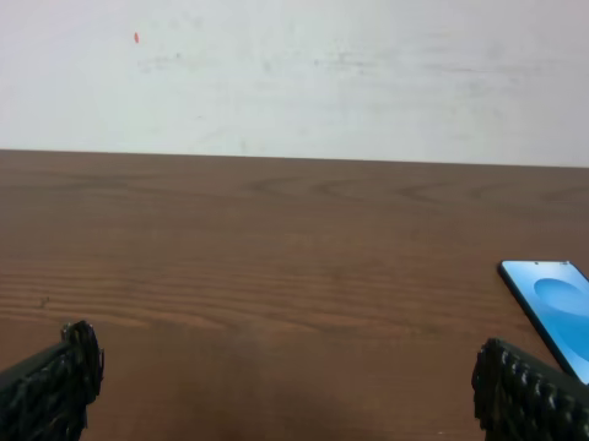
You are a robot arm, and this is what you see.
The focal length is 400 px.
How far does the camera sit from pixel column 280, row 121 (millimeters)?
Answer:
597
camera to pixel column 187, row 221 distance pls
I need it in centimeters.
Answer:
45.2
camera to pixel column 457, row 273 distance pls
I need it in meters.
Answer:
0.391
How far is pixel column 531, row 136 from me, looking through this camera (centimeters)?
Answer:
61.1
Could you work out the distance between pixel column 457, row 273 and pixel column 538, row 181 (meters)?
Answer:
0.295
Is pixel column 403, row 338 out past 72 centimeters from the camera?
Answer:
no
